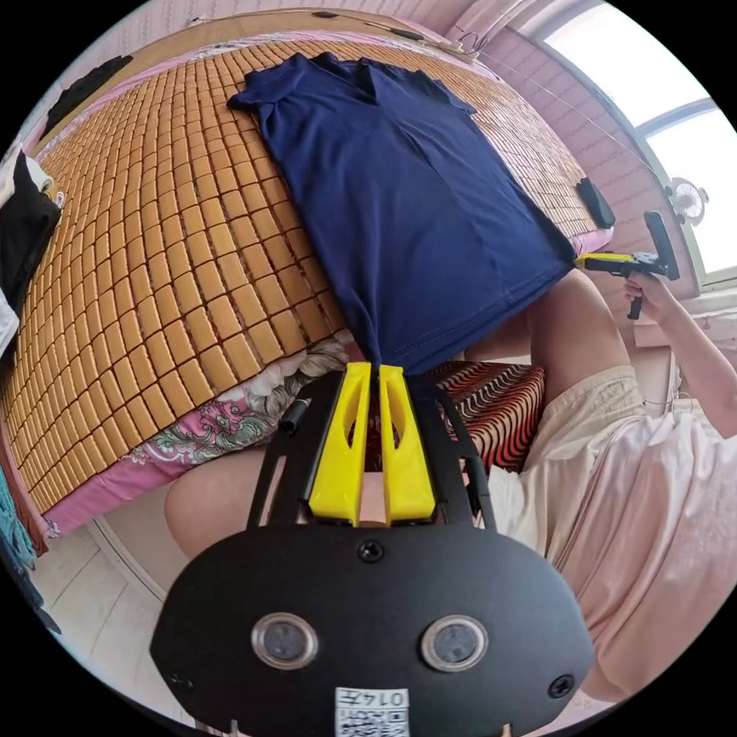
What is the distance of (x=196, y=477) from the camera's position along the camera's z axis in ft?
0.609

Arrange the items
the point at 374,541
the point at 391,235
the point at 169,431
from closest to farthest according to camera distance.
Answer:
1. the point at 374,541
2. the point at 169,431
3. the point at 391,235

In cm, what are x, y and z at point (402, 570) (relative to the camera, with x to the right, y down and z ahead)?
(0.7, 4.5, 4.2)

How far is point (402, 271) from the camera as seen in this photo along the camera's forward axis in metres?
0.240

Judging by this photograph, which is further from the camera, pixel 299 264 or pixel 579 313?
pixel 579 313

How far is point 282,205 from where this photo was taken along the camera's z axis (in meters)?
0.208

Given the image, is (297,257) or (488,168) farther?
(488,168)

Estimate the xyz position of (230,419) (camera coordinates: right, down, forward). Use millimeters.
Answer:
(-127, 47, 196)

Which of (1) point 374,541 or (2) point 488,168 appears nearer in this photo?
(1) point 374,541

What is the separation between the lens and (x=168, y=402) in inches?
6.58

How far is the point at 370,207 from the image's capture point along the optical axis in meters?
0.232

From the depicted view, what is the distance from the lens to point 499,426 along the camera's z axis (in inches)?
10.51

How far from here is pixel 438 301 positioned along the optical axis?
0.253 meters

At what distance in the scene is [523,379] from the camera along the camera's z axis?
315 mm

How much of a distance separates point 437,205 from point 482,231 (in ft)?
0.247

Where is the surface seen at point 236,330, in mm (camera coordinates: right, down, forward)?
(-115, -32, 189)

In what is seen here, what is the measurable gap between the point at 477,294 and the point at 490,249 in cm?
7.9

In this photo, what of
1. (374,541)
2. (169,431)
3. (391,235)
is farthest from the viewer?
(391,235)

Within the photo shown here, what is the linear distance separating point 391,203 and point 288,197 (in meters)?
0.118

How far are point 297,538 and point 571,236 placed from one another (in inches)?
26.99

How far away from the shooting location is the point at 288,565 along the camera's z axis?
0.043 meters

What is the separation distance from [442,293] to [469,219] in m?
0.130

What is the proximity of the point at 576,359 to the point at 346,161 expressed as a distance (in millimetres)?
434
